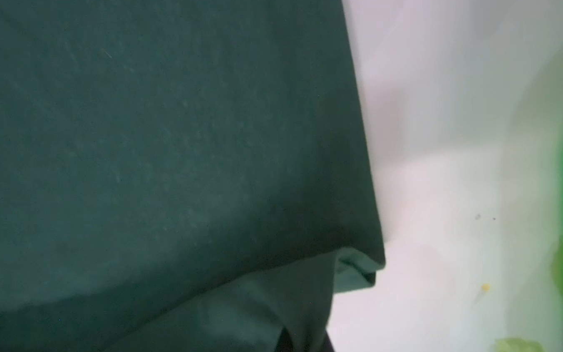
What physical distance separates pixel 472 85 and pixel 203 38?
5.27 inches

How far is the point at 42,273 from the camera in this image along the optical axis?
0.18 meters

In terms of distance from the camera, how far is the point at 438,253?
148mm

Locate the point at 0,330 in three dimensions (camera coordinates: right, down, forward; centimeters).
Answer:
(-17.3, 8.9, 18.8)

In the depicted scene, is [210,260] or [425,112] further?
[210,260]

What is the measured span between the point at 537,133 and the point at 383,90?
0.255 feet

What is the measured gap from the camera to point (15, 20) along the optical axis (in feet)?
0.50

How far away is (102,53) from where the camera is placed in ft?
0.49

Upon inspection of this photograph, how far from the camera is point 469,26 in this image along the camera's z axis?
4.92 inches

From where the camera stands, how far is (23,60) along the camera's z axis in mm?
156

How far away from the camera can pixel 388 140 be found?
141mm

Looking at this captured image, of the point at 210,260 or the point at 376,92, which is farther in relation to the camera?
the point at 210,260

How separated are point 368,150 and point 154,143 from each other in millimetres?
113

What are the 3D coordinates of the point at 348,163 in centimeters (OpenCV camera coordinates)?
(3.6, -0.6, 14.6)

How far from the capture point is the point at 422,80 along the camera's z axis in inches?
5.23

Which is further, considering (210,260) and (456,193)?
(210,260)

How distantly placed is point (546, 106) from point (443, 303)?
110mm

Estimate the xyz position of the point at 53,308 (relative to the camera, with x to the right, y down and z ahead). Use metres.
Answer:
(-0.137, 0.074, 0.180)

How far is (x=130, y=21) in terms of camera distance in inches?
5.66

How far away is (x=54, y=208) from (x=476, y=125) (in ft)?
0.76

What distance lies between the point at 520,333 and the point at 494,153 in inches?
3.88
